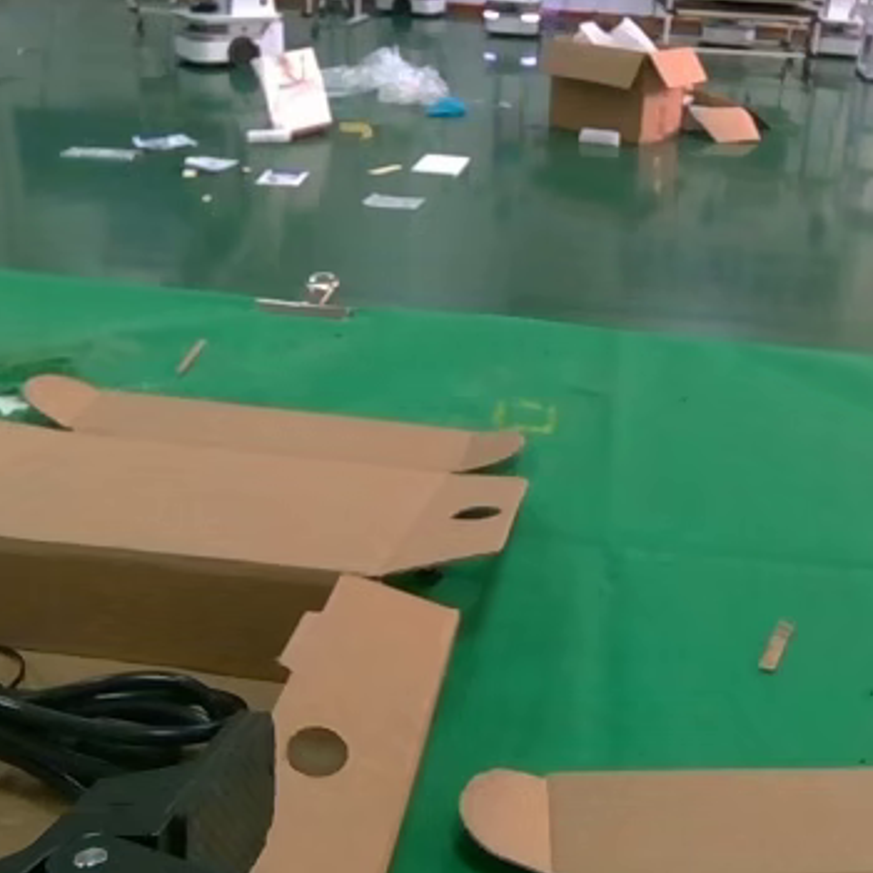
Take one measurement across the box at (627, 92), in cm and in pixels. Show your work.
Physical size ≈ 56.6 cm
Edges: (552, 86), (684, 98)
Size in the image = sqrt((684 - 552)^2 + (98 - 86)^2) = 133 px
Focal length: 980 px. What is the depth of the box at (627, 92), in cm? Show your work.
Distance from the camera = focal length * physical size / size in the image = 980 * 56.6 / 133 = 417.1 cm
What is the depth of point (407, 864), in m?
0.33
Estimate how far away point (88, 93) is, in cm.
419.6
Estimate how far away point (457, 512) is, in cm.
46.8
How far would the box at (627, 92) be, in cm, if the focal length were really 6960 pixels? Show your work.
Distance from the camera = focal length * physical size / size in the image = 6960 * 56.6 / 133 = 2961.9 cm
